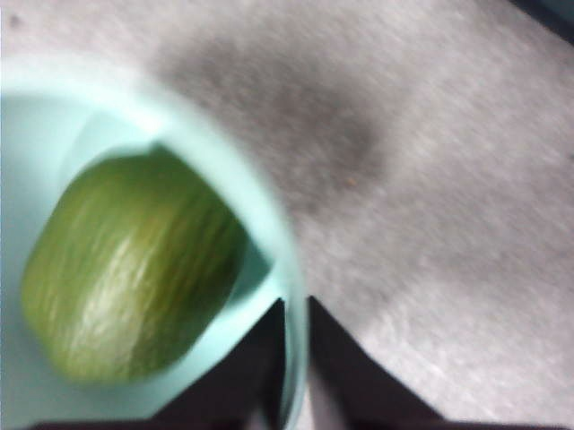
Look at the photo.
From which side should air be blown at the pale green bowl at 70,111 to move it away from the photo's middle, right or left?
right
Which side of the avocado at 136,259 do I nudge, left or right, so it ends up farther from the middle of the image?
right
